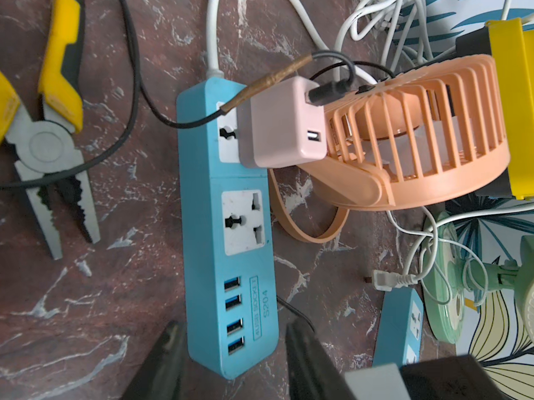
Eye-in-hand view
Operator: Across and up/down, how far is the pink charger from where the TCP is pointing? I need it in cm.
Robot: Right by 2.5 cm / up by 3.9 cm
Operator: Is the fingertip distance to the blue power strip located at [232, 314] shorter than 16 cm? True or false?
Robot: True
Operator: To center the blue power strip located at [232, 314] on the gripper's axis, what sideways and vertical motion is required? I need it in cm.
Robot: Left by 0.1 cm / down by 5.1 cm
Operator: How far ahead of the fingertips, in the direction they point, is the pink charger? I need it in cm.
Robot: 8.1 cm
